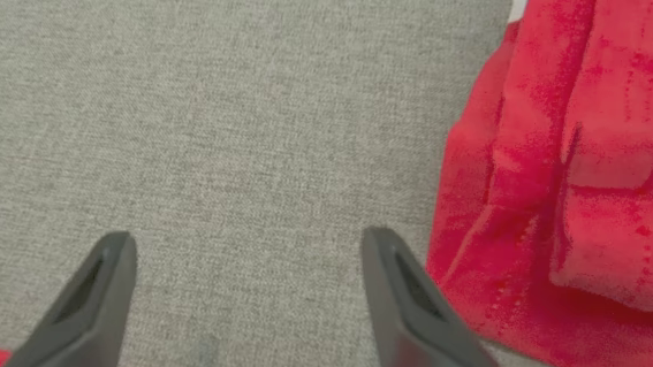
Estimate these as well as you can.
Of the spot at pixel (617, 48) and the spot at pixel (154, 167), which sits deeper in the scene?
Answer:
The spot at pixel (154, 167)
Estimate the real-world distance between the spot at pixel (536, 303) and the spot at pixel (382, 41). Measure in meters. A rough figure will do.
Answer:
0.10 meters
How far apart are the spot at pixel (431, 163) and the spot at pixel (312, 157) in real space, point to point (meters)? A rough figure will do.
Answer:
0.03 meters
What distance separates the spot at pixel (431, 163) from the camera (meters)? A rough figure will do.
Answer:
0.17 meters
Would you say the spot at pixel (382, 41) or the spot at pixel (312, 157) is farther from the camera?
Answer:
The spot at pixel (382, 41)
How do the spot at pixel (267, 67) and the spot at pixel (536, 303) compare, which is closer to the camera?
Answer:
The spot at pixel (536, 303)
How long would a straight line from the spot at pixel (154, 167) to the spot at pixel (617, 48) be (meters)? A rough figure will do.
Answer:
0.12 meters
